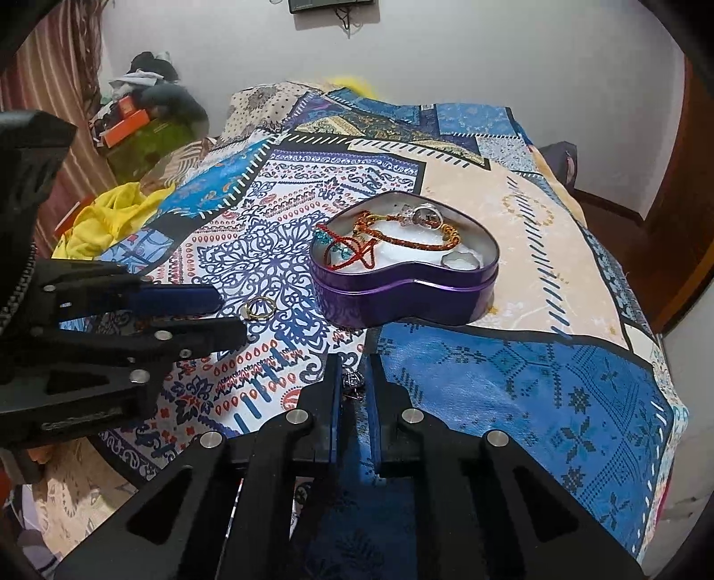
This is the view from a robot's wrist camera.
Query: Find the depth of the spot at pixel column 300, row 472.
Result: 6.3 centimeters
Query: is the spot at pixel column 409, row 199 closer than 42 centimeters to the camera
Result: Yes
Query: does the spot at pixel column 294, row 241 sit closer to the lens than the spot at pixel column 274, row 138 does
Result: Yes
